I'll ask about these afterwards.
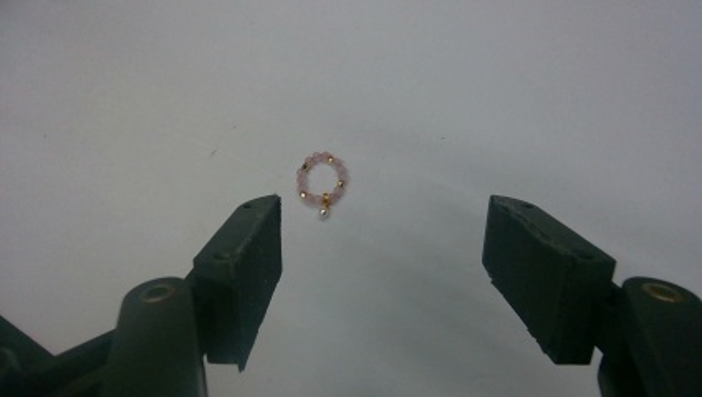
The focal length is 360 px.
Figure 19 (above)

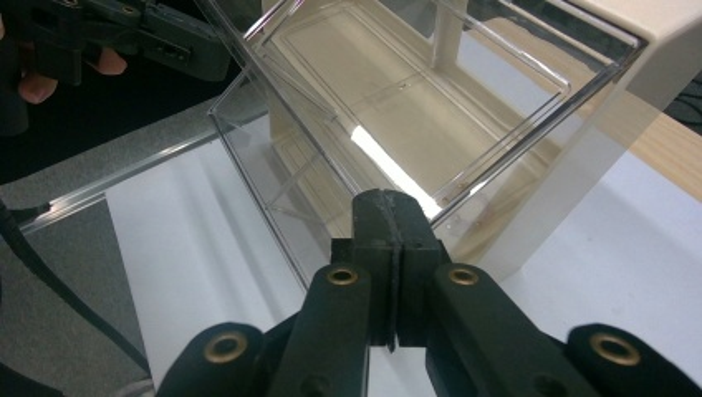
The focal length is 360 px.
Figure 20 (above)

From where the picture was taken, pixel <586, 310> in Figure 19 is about 6.9 centimetres away.
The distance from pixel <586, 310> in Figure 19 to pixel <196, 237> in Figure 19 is 16.2 centimetres.
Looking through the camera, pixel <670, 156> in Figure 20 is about 37.1 centimetres away.
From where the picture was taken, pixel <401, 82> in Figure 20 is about 26.9 centimetres away.
